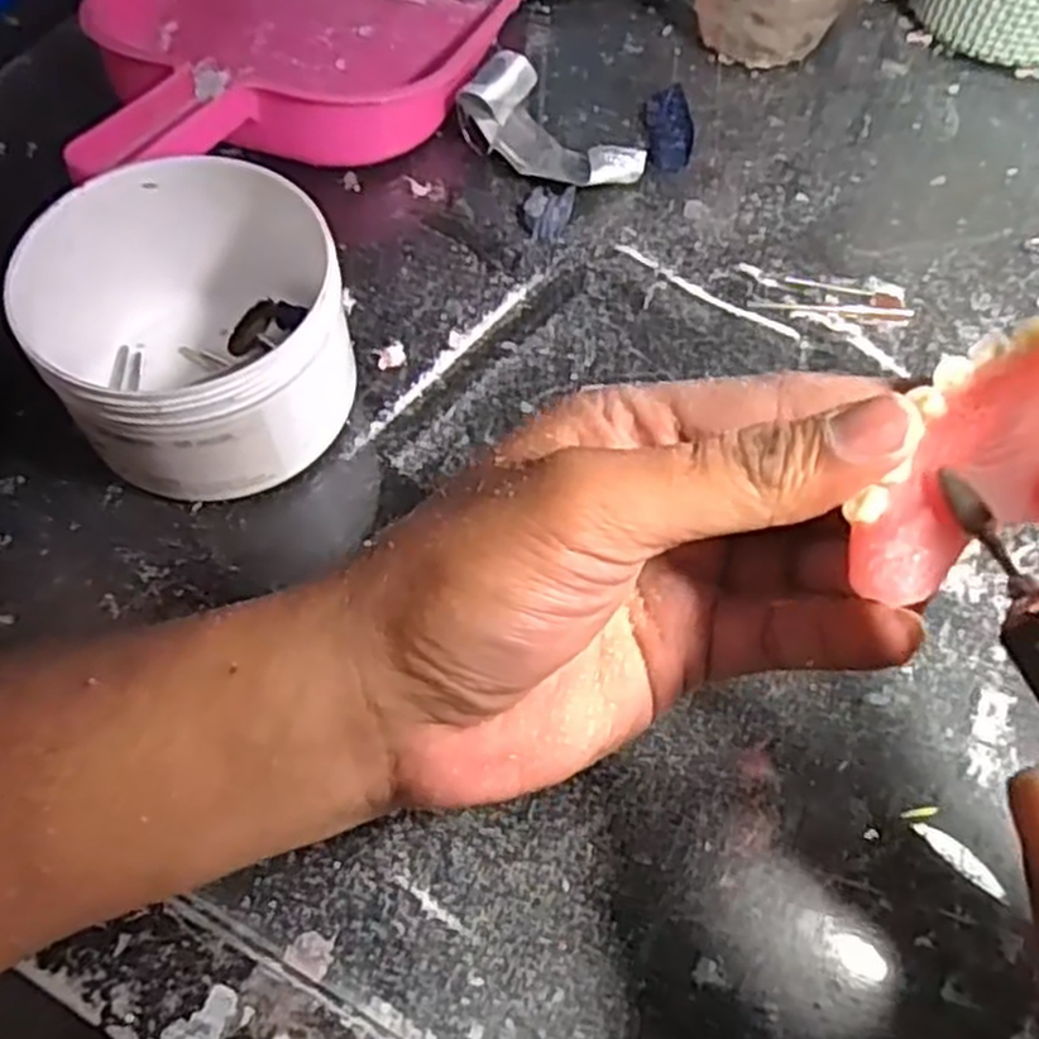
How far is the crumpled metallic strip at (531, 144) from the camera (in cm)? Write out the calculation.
Edge pixels: (481, 66), (631, 184)
Actual size ≈ 7.5 cm
Apparent size = √((631 − 481)² + (184 − 66)²) = 191 px
Focal length ≈ 940 px
Distance = focal length × actual size / apparent size = 940 × 7.5 / 191 = 36.9 cm
